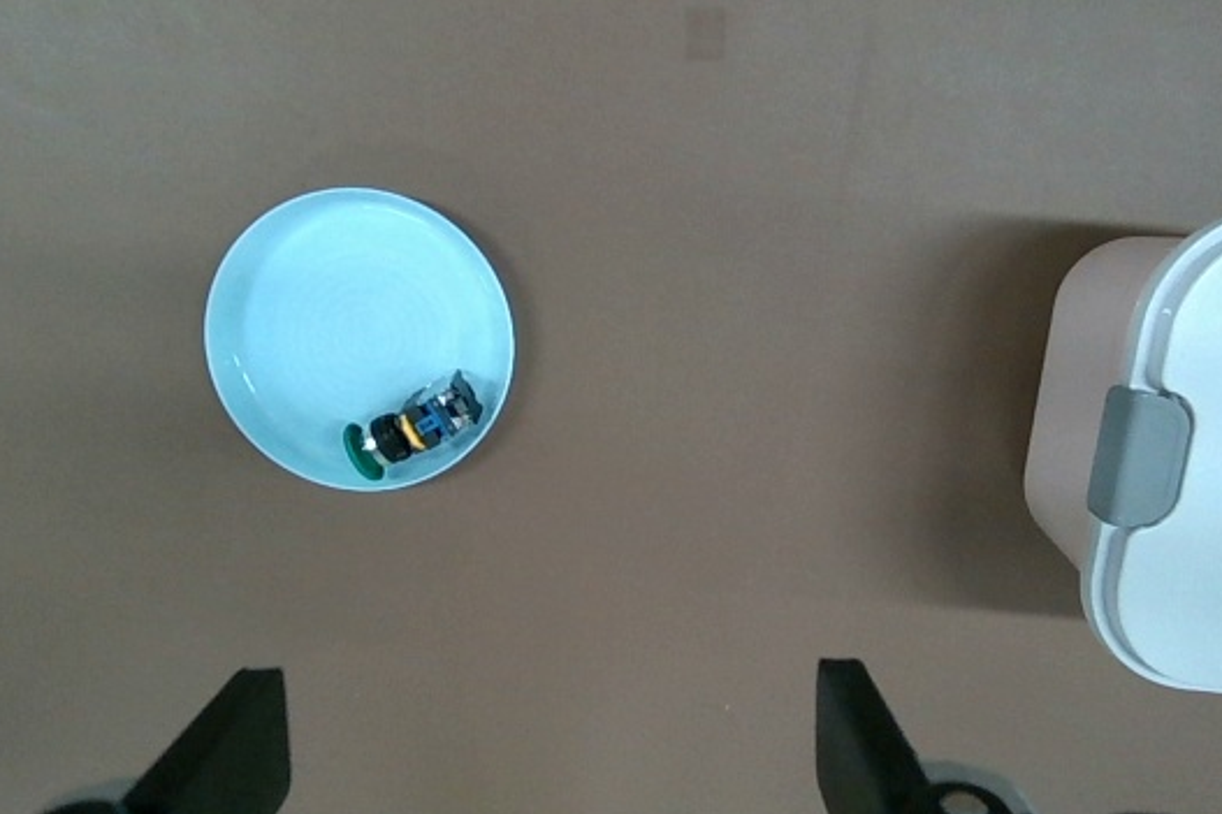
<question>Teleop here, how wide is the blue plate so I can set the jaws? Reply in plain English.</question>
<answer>About 7.2 in.</answer>
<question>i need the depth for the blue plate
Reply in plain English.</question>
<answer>I'd say 21.3 in.</answer>
